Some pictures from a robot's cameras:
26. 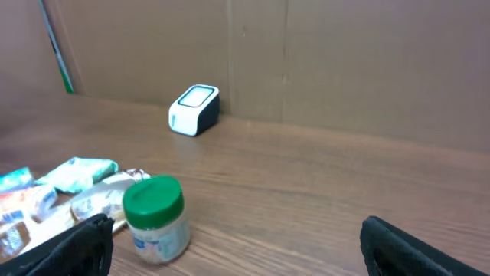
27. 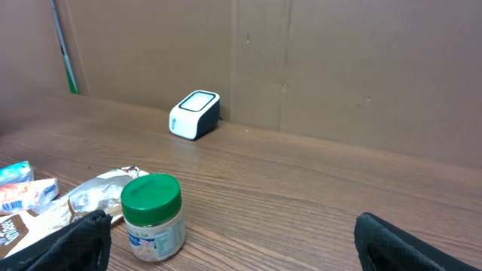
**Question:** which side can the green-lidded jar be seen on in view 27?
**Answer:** Left.

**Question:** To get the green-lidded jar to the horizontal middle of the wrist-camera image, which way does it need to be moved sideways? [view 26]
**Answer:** Right.

